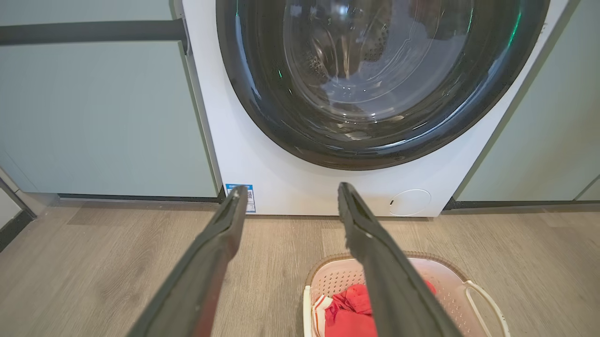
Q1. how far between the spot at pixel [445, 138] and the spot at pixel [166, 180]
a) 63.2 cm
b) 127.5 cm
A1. a)

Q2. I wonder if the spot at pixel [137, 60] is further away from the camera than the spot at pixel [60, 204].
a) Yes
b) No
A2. b)

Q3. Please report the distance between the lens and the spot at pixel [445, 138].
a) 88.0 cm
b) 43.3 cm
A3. b)

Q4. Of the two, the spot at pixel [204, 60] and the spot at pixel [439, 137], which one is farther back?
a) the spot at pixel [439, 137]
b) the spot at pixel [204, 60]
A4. a)

